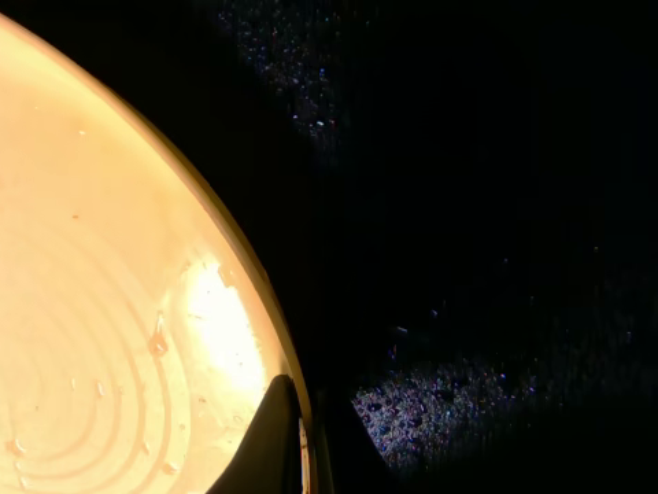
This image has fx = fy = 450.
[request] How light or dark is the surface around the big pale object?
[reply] Very dark, nearly black
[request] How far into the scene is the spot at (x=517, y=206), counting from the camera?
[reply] Roughly 79 millimeters.
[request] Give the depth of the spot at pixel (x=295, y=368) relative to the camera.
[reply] Roughly 87 millimeters.
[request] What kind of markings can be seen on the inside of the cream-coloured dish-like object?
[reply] Faint curved rings and small droplet-like spots
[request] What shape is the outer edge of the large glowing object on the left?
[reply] A smooth, rounded curve
